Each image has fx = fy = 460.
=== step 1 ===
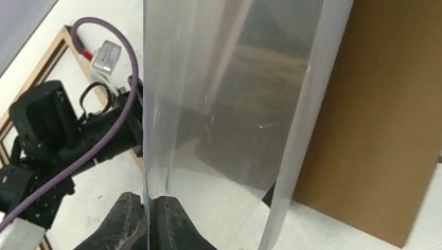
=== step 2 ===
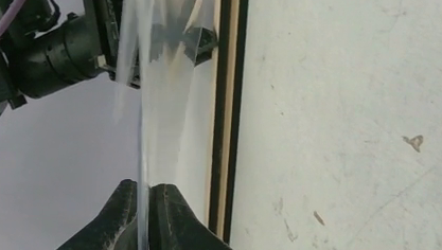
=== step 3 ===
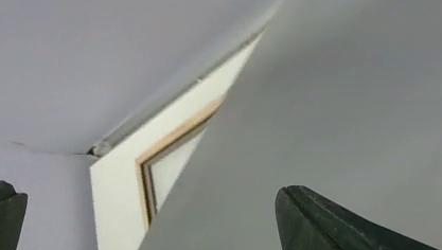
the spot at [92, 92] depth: 81 cm
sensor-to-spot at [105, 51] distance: 70 cm
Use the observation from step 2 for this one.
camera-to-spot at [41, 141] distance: 64 cm
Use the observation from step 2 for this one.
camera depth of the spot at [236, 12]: 37 cm
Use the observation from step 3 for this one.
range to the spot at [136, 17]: 64 cm
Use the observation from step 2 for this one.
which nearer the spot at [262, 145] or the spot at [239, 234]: the spot at [262, 145]
